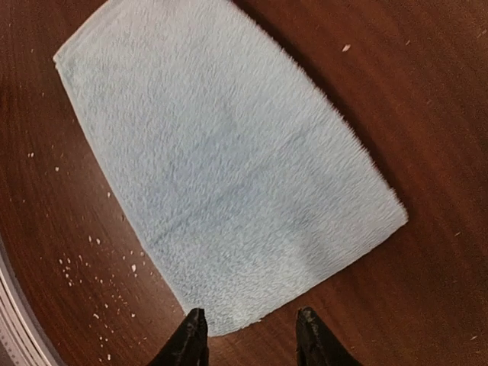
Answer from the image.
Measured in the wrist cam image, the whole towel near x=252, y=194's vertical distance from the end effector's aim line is 1.8 cm up.
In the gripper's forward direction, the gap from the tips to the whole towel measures 7.4 cm.
